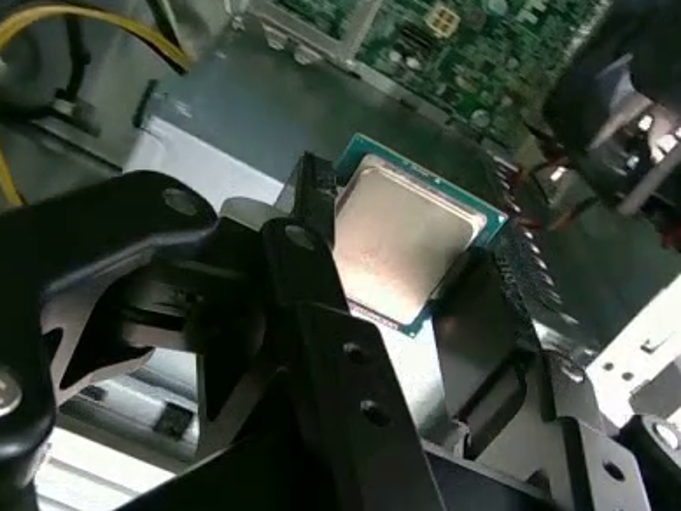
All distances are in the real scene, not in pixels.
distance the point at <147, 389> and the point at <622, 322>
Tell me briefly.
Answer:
Somewhere around 15.0cm.
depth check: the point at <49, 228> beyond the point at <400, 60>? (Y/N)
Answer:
N.
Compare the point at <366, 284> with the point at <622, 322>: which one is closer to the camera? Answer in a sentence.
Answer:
The point at <366, 284> sits closer.
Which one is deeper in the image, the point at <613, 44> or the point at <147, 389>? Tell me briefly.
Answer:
Probably the point at <613, 44>.
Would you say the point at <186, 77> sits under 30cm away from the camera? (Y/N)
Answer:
Y.
